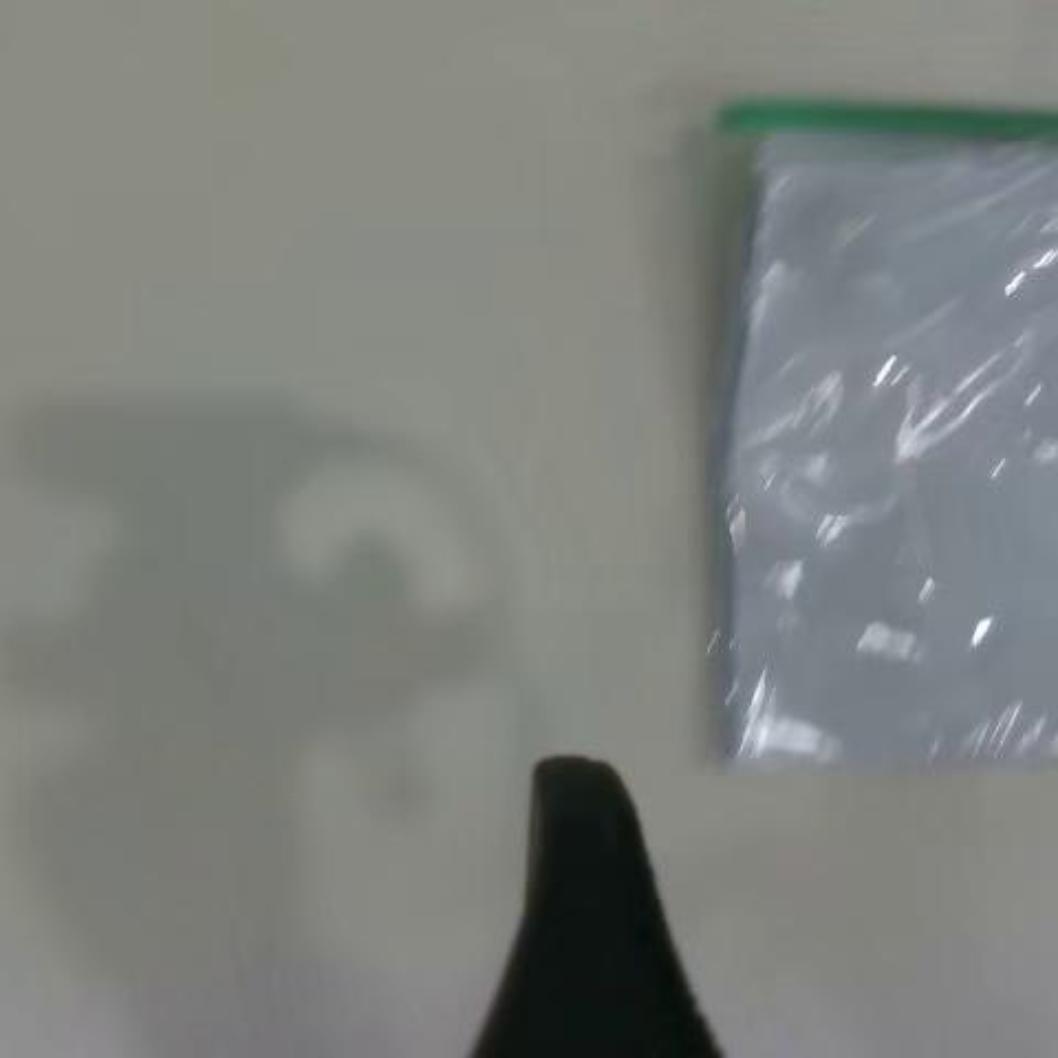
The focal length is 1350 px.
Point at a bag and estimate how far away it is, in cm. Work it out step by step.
Position in the image: (904, 441)
Edges: (881, 104), (881, 768)
Span in pixels = 768 - 104 = 664 px
Physical span ≈ 24.0 cm
Depth = focal length × physical span / span in pixels = 1350 × 24.0 / 664 = 48.8 cm
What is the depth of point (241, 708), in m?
0.47
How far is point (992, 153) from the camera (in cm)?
49.7
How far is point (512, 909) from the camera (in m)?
0.48
